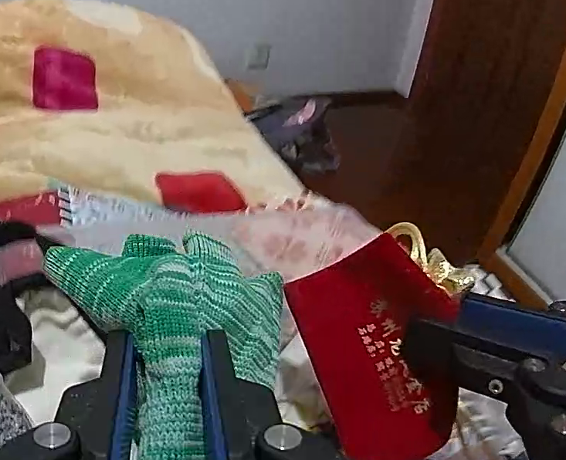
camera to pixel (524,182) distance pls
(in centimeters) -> 119.2
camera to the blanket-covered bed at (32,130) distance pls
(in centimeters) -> 45.2
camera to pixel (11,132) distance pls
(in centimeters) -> 44.5
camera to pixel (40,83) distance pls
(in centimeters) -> 49.7
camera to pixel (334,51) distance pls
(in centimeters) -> 192.4
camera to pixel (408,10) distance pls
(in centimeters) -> 204.1
